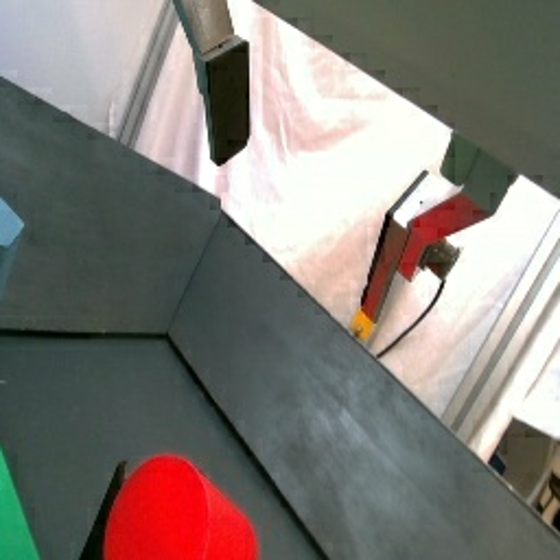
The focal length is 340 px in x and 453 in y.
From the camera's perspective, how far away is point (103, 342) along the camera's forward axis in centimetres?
43.5

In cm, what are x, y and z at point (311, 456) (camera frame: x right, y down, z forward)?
(4.8, 16.3, 42.8)

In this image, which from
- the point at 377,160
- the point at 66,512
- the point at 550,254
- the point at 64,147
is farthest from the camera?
the point at 377,160

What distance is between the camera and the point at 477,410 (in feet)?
1.575

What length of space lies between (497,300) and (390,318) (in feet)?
0.521

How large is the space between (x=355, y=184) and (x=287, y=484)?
1.402 feet

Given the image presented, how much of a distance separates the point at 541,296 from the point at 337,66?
1.645ft

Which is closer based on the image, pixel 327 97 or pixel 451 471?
pixel 451 471

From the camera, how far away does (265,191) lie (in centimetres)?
76.2

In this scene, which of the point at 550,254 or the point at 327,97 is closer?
the point at 550,254

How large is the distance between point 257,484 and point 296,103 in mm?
593

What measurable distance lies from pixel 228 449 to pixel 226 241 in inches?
11.21

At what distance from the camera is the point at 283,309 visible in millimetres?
544

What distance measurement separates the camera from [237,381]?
480 mm

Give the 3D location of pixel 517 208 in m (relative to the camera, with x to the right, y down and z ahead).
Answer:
(0.372, -0.084, 0.517)

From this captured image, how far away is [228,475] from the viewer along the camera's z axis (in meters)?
0.391

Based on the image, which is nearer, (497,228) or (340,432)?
(340,432)

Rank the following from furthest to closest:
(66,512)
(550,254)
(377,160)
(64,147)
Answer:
(377,160) > (550,254) > (64,147) > (66,512)

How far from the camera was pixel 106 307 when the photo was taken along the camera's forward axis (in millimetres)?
439

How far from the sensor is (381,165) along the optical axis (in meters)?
0.641

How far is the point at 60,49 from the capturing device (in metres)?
0.784

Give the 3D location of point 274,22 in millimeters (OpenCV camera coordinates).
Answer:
(3, -449, 785)

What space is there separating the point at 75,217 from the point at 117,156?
0.322 feet
